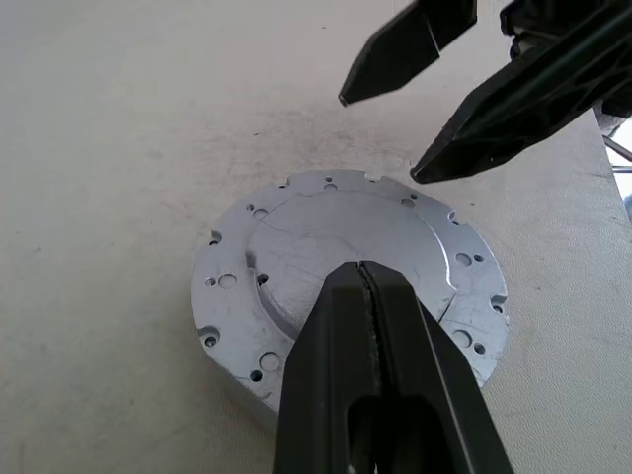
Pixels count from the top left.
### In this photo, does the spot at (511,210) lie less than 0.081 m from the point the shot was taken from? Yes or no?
No.

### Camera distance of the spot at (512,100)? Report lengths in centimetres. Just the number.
10.6

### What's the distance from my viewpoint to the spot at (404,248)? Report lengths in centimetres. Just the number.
11.9

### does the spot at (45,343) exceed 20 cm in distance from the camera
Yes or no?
No.

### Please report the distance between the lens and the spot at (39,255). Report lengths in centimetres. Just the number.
15.7

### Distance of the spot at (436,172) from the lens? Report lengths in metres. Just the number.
0.127

